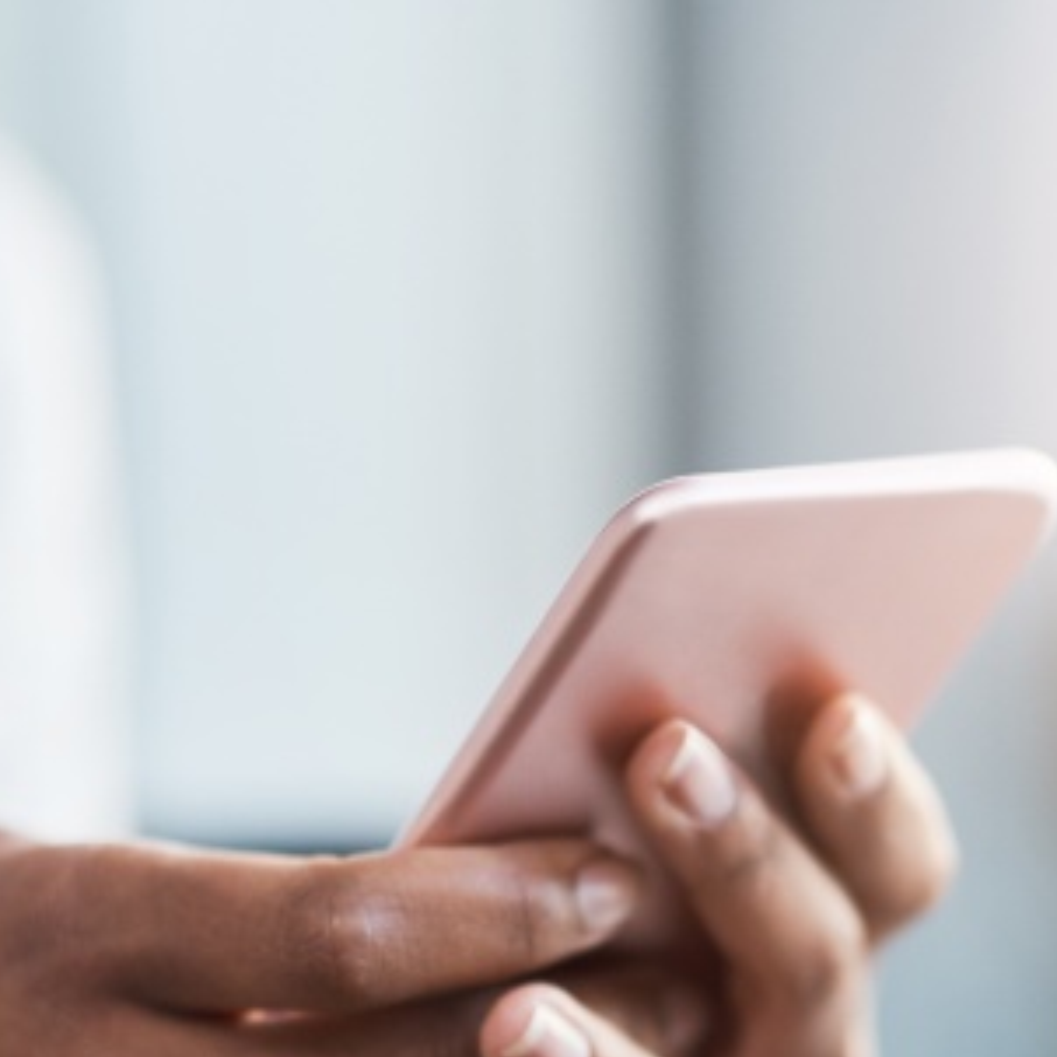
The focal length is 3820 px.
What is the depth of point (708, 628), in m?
0.469
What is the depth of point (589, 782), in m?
0.482
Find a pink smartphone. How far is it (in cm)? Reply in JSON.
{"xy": [747, 628], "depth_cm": 47.3}
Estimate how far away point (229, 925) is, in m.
0.453
